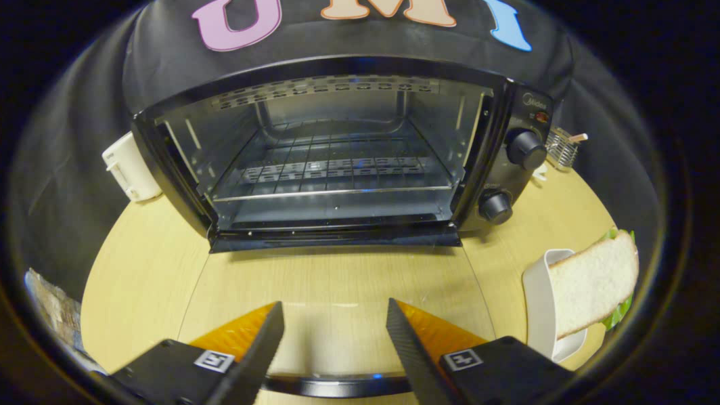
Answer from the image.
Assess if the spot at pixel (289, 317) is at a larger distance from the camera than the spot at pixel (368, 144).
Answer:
no
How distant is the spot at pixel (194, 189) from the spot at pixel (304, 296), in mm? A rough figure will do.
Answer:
158
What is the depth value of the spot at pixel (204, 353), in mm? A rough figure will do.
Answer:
52
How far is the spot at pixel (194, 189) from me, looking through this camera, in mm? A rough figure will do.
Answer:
166
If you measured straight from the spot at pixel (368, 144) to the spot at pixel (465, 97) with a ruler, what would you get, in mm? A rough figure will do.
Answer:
200
